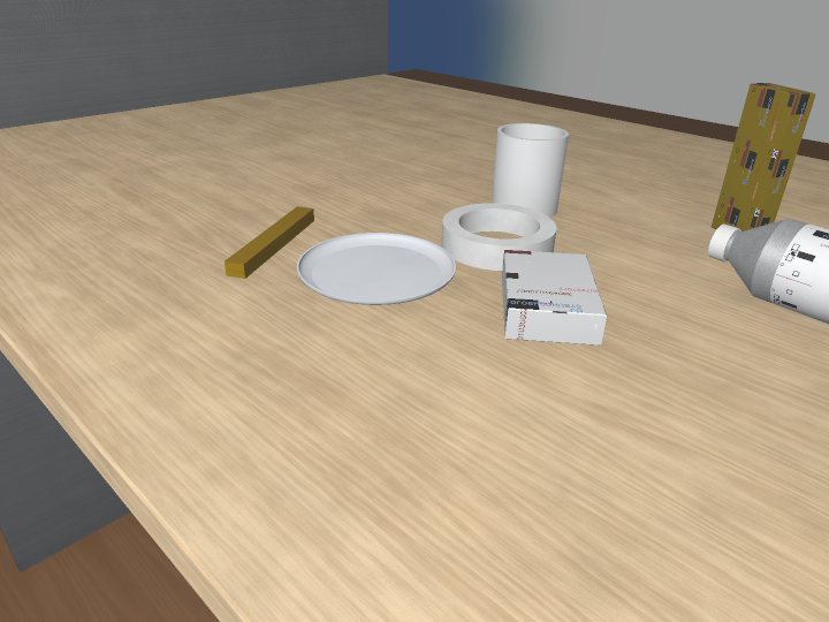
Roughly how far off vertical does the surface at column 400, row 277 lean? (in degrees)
90
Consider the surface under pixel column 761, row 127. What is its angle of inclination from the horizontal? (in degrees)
90
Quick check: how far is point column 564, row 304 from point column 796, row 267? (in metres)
0.179
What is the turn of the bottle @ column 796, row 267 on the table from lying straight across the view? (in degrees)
48
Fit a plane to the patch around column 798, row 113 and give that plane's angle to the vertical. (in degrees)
0
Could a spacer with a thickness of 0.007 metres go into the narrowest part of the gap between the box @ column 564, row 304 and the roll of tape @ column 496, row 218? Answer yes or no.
Yes
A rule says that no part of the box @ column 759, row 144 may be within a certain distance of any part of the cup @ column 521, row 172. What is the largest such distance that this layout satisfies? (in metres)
0.157
